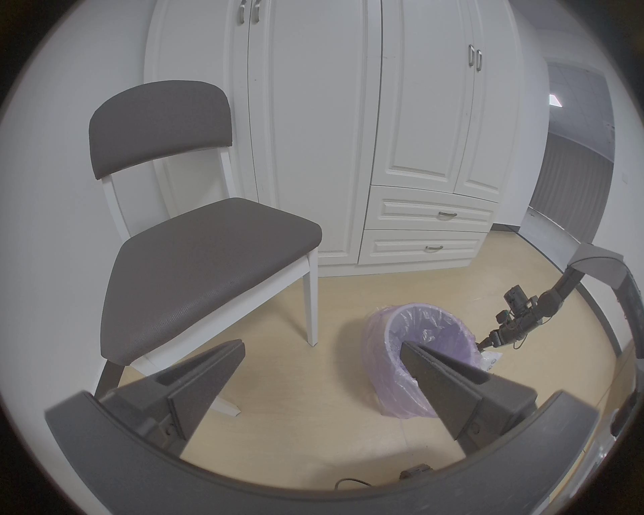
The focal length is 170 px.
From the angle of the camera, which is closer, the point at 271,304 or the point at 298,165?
the point at 298,165

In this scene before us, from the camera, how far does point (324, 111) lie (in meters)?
0.428

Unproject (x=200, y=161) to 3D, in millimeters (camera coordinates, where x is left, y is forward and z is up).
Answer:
(405, 458, 323)

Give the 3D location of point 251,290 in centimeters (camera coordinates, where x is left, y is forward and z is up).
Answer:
(10.9, 25.3, -4.9)

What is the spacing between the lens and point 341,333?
0.606 metres

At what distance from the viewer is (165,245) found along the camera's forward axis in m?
0.262

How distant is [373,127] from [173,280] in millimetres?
642

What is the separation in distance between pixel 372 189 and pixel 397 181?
0.101 metres

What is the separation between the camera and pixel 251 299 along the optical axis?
260mm

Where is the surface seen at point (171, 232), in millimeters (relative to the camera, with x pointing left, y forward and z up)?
(327, 304, 57)

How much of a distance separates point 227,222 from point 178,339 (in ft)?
0.781

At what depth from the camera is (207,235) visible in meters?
0.290

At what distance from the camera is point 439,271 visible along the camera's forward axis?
2.924 ft

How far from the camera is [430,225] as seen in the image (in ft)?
2.315

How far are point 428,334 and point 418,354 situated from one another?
16.35 inches

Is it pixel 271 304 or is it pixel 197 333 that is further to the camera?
pixel 271 304

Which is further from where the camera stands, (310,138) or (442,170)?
(442,170)

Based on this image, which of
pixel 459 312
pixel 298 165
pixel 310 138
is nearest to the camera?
pixel 310 138

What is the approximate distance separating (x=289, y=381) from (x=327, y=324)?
0.811 feet

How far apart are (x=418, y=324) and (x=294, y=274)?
0.340 meters

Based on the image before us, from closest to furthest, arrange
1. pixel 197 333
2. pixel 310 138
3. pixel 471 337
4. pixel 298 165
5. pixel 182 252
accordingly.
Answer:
pixel 197 333 → pixel 182 252 → pixel 471 337 → pixel 310 138 → pixel 298 165

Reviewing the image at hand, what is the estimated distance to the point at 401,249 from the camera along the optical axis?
0.778m

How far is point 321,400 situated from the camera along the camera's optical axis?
418mm
